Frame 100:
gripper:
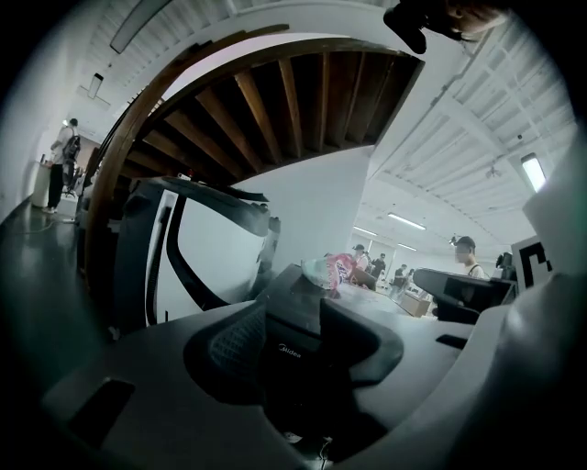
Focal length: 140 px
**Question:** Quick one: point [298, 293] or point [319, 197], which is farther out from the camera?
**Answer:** point [319, 197]

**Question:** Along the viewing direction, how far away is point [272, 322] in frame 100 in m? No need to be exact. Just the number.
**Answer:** 0.23

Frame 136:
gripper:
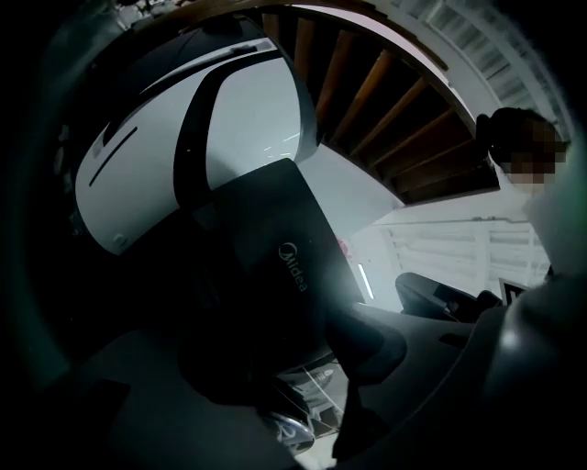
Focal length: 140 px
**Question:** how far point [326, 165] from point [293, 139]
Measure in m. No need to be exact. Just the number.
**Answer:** 1.47

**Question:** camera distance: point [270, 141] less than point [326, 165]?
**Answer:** Yep.

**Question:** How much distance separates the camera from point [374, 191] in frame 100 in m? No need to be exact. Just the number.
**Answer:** 2.97

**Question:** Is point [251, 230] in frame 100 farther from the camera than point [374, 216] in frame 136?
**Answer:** Nope.

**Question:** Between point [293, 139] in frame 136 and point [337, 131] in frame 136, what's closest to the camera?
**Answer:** point [293, 139] in frame 136

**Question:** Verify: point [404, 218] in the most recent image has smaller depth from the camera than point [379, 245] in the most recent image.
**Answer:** Yep.

